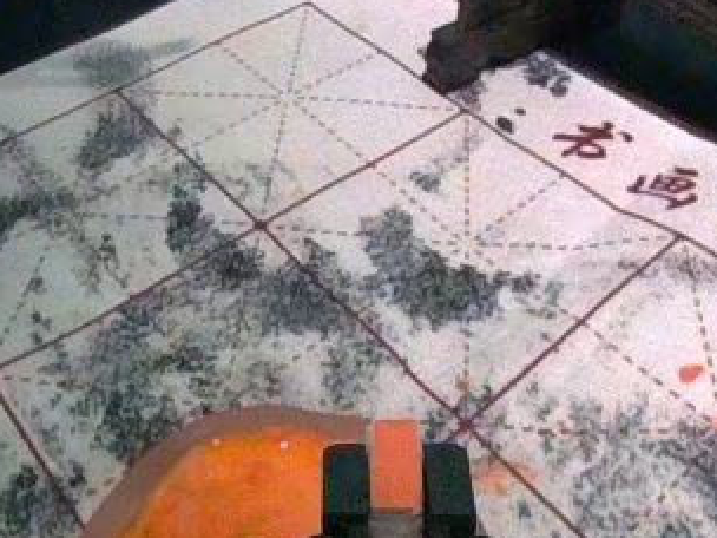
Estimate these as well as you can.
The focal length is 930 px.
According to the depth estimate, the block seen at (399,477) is 0.163 meters from the camera.
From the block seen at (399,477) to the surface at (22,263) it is 0.190 meters.
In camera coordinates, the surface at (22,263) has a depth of 0.307 meters.
